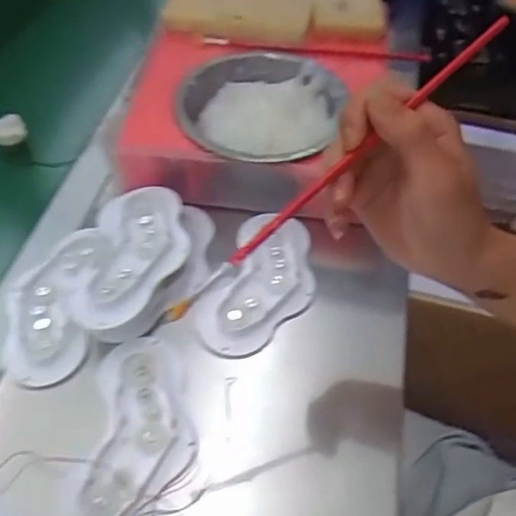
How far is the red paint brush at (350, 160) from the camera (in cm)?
28.8
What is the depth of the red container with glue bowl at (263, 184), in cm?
55.8
